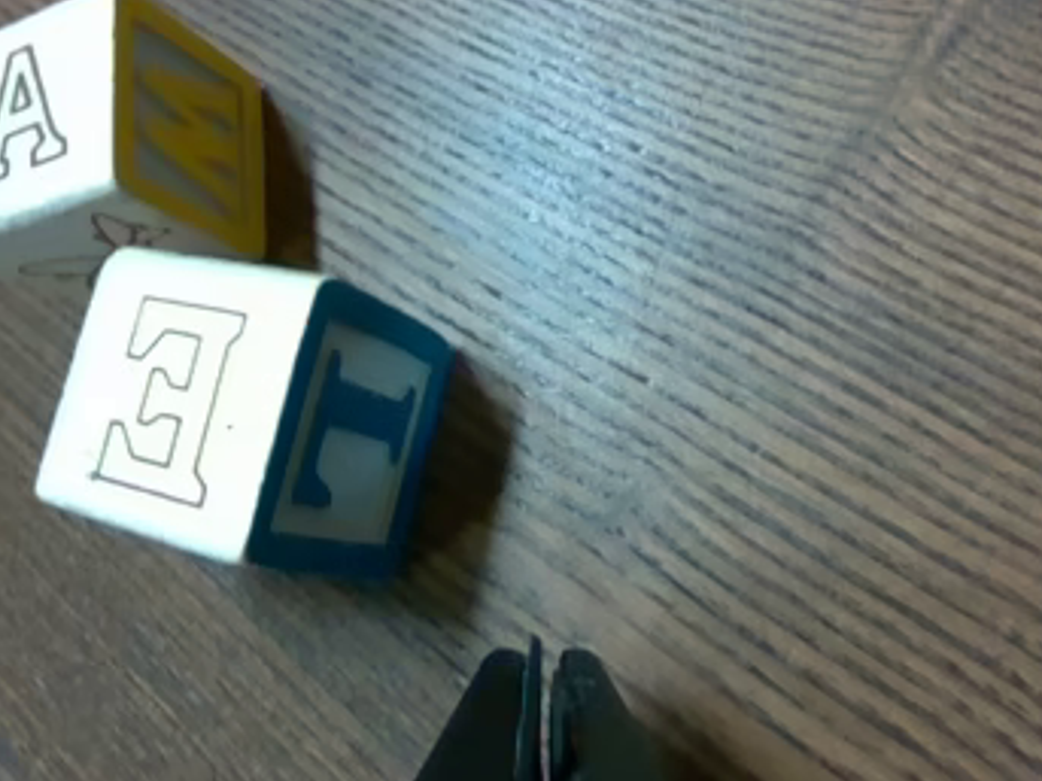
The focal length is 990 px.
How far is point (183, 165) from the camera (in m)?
0.13
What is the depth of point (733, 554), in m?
0.11
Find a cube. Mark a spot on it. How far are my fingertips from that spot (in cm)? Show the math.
Where the fingertips would meet: pixel (541, 697), depth: about 9.5 cm
Cube: pixel (244, 417), depth: about 9.9 cm
Ahead = object depth - fingertip depth = 9.9 - 9.5 = 0.4 cm
Right of the fingertips: about -3.0 cm
Down from the fingertips: about -2.7 cm
Distance = sqrt(ahead^2 + right^2 + down^2) = sqrt(0.4^2 + (-3.0)^2 + (-2.7)^2) = 4.1 cm
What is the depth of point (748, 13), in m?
0.12
